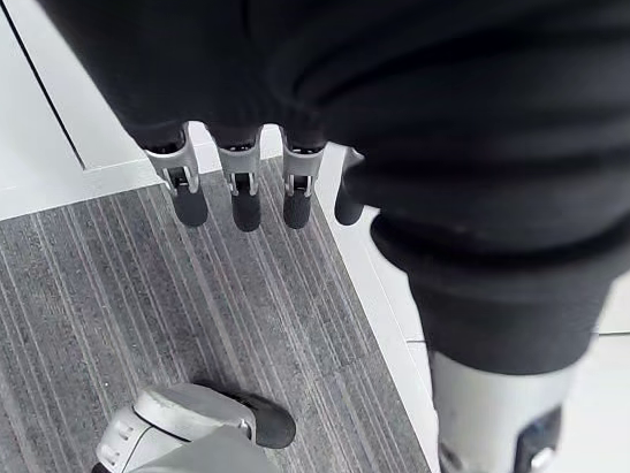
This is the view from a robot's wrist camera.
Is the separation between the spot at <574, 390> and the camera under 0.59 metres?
yes

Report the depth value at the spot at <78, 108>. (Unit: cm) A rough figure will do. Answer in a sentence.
In this image, the depth of the spot at <78, 108> is roughly 39 centimetres.

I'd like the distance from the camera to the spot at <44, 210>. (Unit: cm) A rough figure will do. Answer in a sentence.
From the viewpoint of this photo, the spot at <44, 210> is 53 centimetres away.

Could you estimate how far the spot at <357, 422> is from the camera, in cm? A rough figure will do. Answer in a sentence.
Along the camera's viewing axis, the spot at <357, 422> is 63 centimetres out.

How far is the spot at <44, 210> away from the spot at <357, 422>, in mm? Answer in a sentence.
The actual distance between the spot at <44, 210> and the spot at <357, 422> is close to 629 millimetres.

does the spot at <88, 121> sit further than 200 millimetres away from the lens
yes

